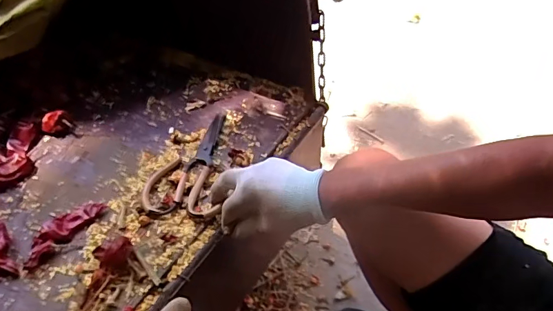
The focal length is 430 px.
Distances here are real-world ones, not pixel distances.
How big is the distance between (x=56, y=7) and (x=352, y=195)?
51.2cm

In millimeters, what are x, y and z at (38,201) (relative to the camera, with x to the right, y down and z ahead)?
(-306, 60, 576)

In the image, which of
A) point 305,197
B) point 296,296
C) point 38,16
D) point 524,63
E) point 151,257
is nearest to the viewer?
point 305,197

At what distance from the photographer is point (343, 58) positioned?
72.10 inches

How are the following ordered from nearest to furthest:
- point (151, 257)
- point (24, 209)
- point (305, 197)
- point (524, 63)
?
point (305, 197), point (151, 257), point (24, 209), point (524, 63)

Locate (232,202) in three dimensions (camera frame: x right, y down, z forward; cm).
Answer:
(-4.7, 5.1, 47.0)

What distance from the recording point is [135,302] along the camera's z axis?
18.18 inches

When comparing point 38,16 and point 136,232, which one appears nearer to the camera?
point 136,232

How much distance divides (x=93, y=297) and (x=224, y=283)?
53.0cm

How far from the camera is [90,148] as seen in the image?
63.9cm

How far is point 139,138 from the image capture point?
0.647 meters

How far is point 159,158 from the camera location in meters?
0.612

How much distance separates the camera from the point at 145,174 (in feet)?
1.938

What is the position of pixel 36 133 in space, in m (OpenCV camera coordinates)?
(-0.352, -0.032, 0.659)

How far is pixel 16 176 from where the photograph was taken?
0.600 m

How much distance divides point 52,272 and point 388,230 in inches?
15.21

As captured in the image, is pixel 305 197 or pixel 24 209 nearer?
pixel 305 197

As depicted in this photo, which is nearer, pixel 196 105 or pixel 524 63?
pixel 196 105

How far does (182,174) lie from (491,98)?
5.361ft

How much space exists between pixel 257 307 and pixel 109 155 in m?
0.398

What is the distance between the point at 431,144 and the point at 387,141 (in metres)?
0.118

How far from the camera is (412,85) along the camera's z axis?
6.322ft

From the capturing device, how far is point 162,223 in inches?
20.72
